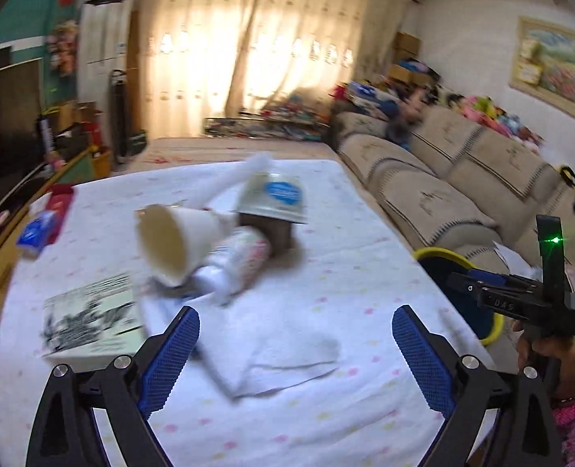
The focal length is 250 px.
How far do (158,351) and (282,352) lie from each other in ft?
0.515

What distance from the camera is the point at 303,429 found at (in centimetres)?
15.3

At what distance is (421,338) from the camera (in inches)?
3.10

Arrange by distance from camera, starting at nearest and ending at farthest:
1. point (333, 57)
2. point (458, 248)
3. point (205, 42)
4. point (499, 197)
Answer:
point (458, 248), point (499, 197), point (205, 42), point (333, 57)

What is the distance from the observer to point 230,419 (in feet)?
0.500

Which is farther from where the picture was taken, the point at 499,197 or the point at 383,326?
the point at 499,197

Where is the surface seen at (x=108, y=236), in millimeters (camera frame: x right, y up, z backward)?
(-254, -2, -288)

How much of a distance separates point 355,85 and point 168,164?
183.2cm

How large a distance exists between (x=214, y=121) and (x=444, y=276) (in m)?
2.563

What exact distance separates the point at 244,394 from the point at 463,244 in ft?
3.708

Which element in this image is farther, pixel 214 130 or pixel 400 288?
pixel 214 130

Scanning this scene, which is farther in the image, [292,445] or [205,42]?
[205,42]

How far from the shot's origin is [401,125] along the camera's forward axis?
76.65 inches

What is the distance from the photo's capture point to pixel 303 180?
17.96 inches

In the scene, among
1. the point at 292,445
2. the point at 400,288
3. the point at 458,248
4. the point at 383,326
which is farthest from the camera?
the point at 458,248

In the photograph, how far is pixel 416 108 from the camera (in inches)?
76.74

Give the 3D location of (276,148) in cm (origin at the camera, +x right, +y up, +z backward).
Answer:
(-10.2, 76.7, -216.4)

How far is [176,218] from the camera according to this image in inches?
8.33

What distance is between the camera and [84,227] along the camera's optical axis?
293mm

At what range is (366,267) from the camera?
1.027 ft

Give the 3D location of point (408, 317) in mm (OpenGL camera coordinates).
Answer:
(51, -35, -93)

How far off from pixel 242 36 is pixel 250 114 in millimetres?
926

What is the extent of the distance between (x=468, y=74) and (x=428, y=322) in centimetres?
245.9
